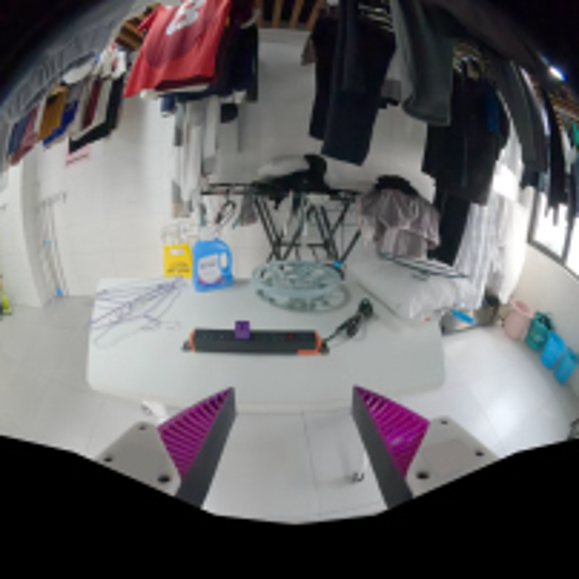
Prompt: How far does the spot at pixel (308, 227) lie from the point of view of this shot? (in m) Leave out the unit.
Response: 1.990

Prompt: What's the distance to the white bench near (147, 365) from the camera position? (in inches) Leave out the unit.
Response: 20.7

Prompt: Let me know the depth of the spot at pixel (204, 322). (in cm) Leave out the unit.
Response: 72.3

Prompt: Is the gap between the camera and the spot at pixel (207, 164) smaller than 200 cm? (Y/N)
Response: Y.

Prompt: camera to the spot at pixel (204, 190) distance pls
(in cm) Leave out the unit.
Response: 128.2

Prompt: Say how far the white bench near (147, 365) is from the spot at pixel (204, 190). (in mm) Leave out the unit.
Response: 1067

